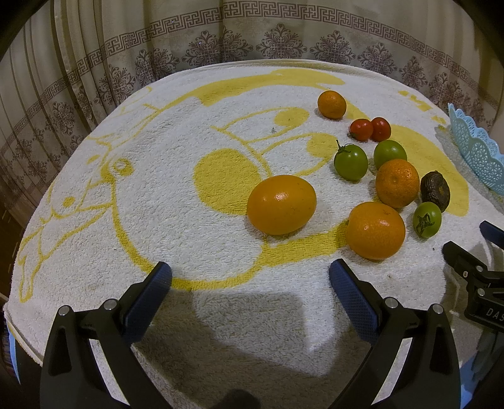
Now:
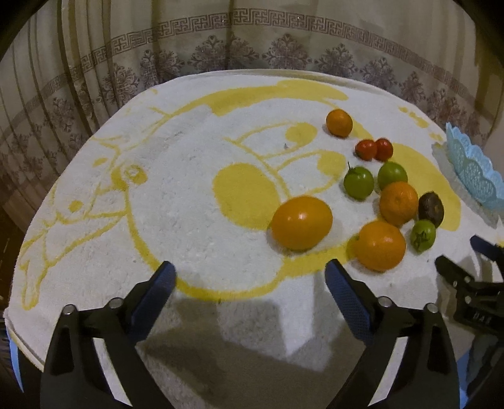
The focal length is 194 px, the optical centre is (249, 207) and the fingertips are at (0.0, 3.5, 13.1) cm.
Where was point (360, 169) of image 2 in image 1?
[351, 146]
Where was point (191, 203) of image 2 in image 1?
[170, 191]
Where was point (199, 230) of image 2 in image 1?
[176, 217]
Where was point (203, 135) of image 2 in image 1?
[190, 125]
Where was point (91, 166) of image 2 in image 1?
[85, 164]
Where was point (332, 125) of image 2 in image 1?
[324, 107]
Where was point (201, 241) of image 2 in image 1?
[177, 228]
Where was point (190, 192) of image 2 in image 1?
[171, 180]
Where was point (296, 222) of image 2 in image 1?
[273, 203]
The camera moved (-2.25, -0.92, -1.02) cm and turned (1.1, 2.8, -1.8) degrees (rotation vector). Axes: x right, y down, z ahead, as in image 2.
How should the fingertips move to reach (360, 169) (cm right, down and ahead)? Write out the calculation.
Match in image 1: (351, 146)
Lens distortion: too large to triangulate
Depth by eye: about 15.3 cm
Right of the camera: about 10.1 cm
Down from the camera: about -3.5 cm
Offset = (right, down, depth) - fingertips = (10.1, -3.5, 15.3) - (0.0, 3.5, 13.1) = (10.1, -7.0, 2.2) cm
Would the fingertips close on that exact spot? no
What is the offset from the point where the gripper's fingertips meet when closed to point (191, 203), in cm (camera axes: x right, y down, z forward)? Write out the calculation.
Match in image 1: (170, 191)
Lens distortion: small
With the camera's turn undone = (170, 191) rotated by (-1.1, -2.8, 1.8) degrees = (159, 192)
Parallax in x = 159 - 191 = -32 px
Pixels from centre = 159 - 249 = -90 px
Depth = (focal length * move right - pixels from centre * move ahead) / parallax = (194 * (-2.25) - (-90) * (-1.02)) / (-32) = (-436.5 - 91.8) / (-32) = -528.3 / (-32) = 16.5 cm
Right of the camera: about -5.2 cm
Down from the camera: about -0.4 cm
Offset = (right, down, depth) - fingertips = (-5.2, -0.4, 16.5) - (0.0, 3.5, 13.1) = (-5.2, -3.9, 3.4) cm
Would the fingertips close on that exact spot? no
